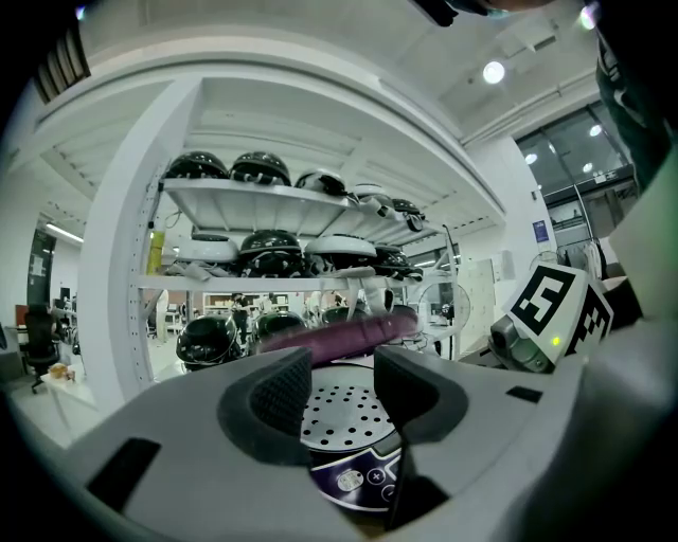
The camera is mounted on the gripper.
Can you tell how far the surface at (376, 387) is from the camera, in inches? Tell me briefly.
The range from the camera to the surface at (376, 387) is 4 inches.

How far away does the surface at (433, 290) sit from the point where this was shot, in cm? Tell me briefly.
The distance between the lens and the surface at (433, 290) is 474 centimeters.

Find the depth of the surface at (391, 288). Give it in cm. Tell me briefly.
The camera is separated from the surface at (391, 288) by 83 centimeters.

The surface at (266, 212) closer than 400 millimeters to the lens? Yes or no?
No.

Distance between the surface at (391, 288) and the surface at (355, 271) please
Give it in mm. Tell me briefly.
distance from the surface at (391, 288) to the surface at (355, 271) is roughly 259 millimeters

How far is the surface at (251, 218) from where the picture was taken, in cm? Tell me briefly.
Seen from the camera, the surface at (251, 218) lies at a depth of 91 centimeters.

